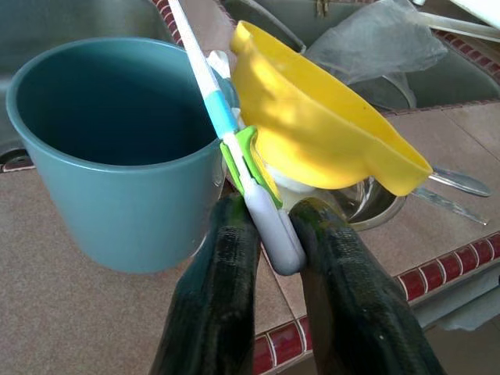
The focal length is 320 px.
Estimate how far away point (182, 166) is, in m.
0.10
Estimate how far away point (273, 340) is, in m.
0.17
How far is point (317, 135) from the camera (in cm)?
16.0
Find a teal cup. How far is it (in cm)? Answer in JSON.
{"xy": [120, 173], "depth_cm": 9.1}
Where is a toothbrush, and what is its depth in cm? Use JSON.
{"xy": [271, 220], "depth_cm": 8.4}
